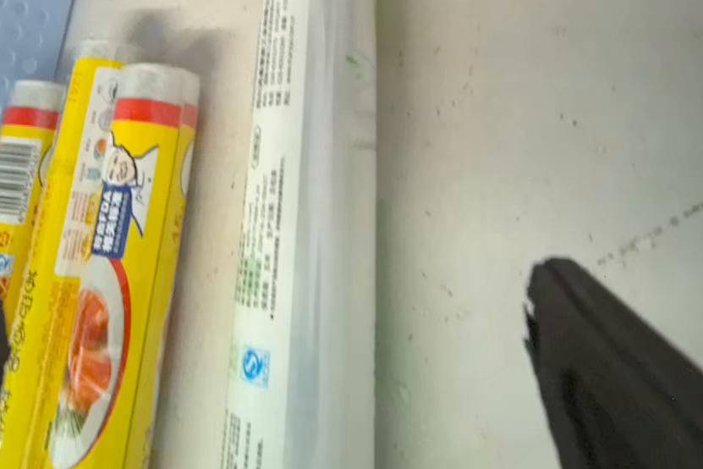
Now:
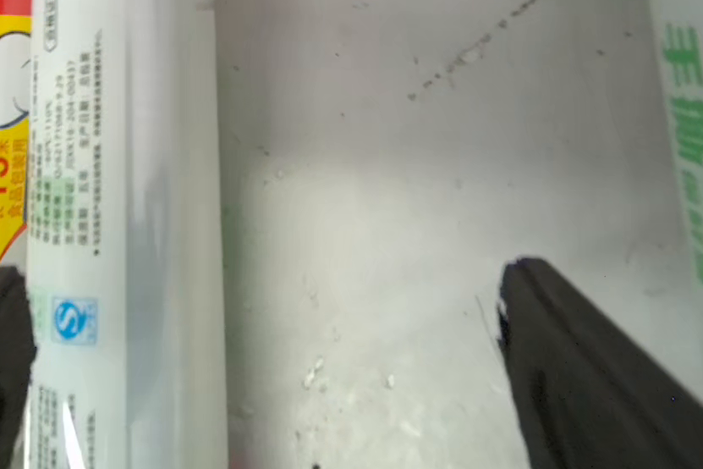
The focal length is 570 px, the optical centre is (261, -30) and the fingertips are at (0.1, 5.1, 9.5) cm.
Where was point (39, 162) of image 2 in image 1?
[243, 246]
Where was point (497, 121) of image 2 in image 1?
[668, 308]
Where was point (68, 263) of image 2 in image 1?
[254, 322]
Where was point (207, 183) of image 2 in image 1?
[364, 288]
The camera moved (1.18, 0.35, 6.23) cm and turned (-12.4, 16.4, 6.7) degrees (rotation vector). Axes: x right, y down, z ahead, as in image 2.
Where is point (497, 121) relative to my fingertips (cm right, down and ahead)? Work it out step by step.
Same point in image 1: (668, 308)
Lens distortion: small
With the camera's turn undone = (668, 308) rotated by (12.4, -16.4, -6.7) degrees = (459, 95)
Disparity in x = 459 − 497 = -38 px
Pixels from centre = 459 − 261 = 198 px
Depth = (focal length × move right − pixels from centre × move ahead) / disparity = (570 × 1.18 − 198 × 6.23) / (-38) = (672.6 − 1233.54) / (-38) = -560.94 / (-38) = 14.8 cm
Right of the camera ≈ 6.1 cm
Down from the camera ≈ 3.6 cm
Offset = (right, down, depth) − fingertips = (6.1, 3.6, 14.8) − (0.1, 5.1, 9.5) = (6.0, -1.5, 5.3) cm
Between the fingers? no
